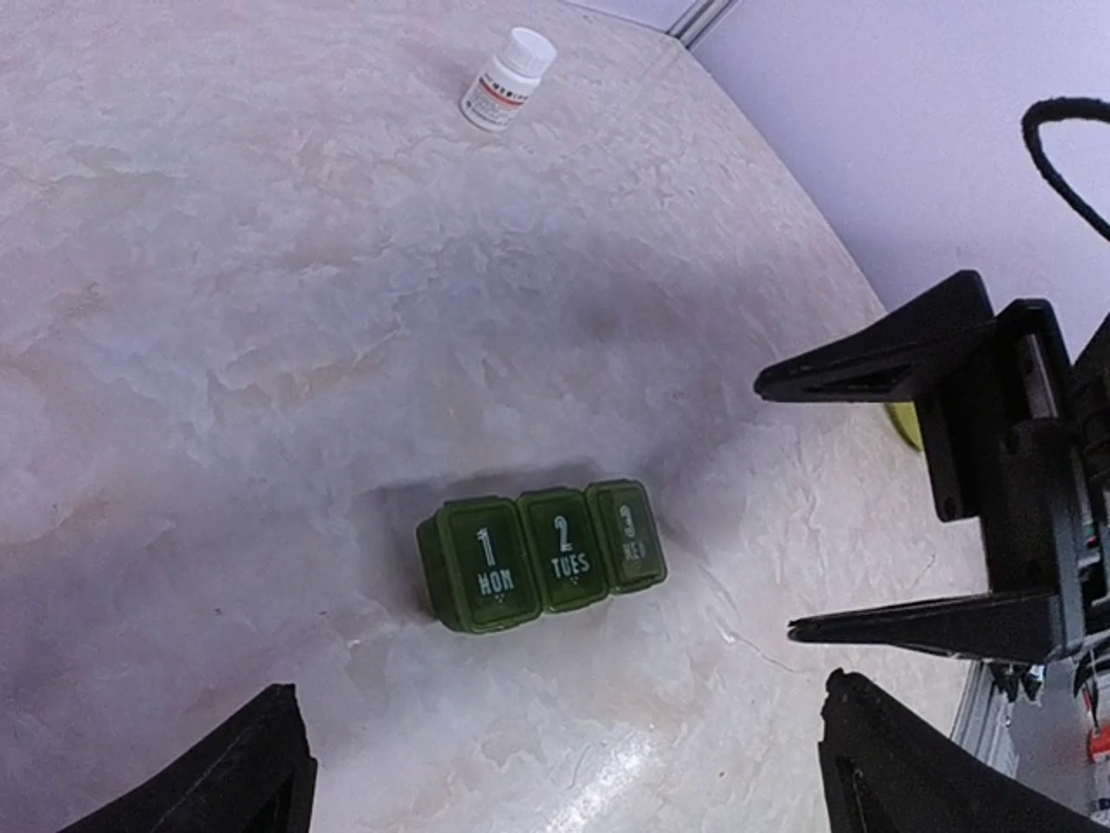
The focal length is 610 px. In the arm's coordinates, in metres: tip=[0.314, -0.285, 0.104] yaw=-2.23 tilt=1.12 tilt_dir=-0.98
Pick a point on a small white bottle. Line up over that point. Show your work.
Small white bottle: pixel (507, 82)
Going straight down, the gripper lands at: (388, 736)
Error right in the picture ≈ 0.006 m
Error up in the picture ≈ 0.308 m
Picture right, in the arm's axes = (cos(yaw), sin(yaw)) = (cos(-2.23), sin(-2.23)) = (-0.612, -0.790)
Picture up, in the arm's axes = (-sin(yaw), cos(yaw)) = (0.790, -0.612)
Move = error right · picture right + error up · picture up = 0.006 · (-0.612, -0.790) + 0.308 · (0.790, -0.612) = (0.240, -0.193) m
Target = tip + move = (0.314, -0.285) + (0.240, -0.193) = (0.554, -0.478) m
Distance to move = √(0.240² + (-0.193)²) = 0.308 m
Lined up to begin with (within 0.02 m)? 0.308 ≥ 0.02, so no
